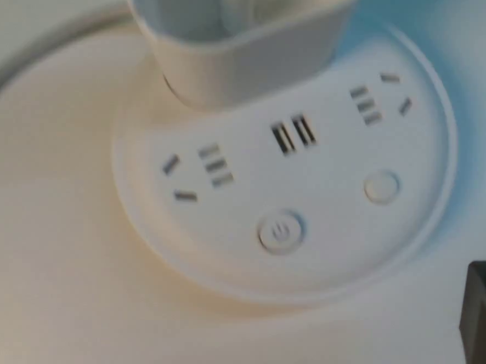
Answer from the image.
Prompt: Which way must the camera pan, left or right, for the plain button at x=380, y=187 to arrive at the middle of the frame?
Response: right

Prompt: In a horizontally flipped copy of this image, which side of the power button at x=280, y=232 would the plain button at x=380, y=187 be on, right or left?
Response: left

